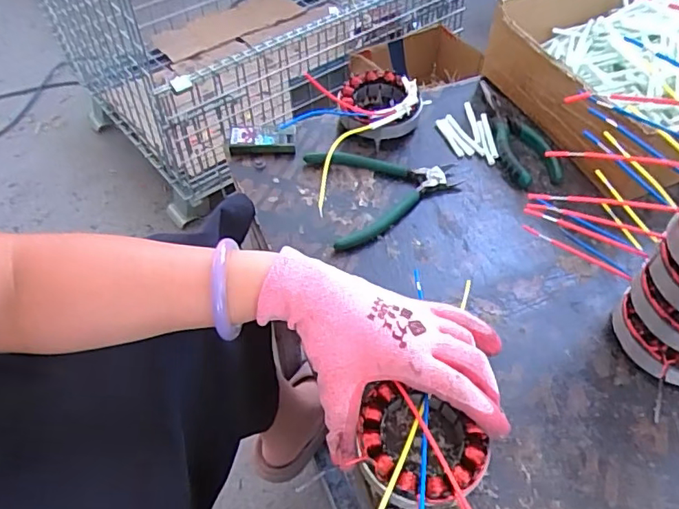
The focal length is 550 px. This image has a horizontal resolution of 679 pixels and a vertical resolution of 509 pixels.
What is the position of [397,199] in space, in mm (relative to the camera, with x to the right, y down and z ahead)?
(56, -53, 523)

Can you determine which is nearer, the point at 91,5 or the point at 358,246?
the point at 358,246

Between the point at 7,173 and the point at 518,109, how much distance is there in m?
1.317

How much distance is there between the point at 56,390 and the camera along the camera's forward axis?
0.399 meters

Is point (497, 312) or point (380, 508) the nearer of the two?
point (380, 508)

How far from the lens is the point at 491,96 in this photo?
60.1 centimetres

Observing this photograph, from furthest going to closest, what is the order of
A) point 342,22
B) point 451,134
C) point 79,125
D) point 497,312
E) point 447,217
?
point 79,125 → point 342,22 → point 451,134 → point 447,217 → point 497,312

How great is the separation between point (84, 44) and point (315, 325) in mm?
1190

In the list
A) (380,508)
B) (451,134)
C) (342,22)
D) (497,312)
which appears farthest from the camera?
(342,22)

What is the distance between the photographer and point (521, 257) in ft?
1.591

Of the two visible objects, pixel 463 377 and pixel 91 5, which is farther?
pixel 91 5

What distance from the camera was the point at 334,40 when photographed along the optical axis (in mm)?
1130

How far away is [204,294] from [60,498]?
0.604 feet

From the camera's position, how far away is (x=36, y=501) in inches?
15.05

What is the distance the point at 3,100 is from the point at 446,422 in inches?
66.90

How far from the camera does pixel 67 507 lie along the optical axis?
38.8cm

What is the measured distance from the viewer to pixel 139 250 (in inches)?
14.72

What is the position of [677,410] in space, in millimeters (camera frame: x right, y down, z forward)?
(247, 114, 398)

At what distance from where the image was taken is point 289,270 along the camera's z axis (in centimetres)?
35.2

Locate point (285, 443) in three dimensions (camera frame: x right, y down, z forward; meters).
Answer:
(-0.074, 0.256, 0.739)

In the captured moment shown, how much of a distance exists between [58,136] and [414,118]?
1.250 metres

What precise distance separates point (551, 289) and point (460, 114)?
0.772 ft

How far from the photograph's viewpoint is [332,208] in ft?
1.689
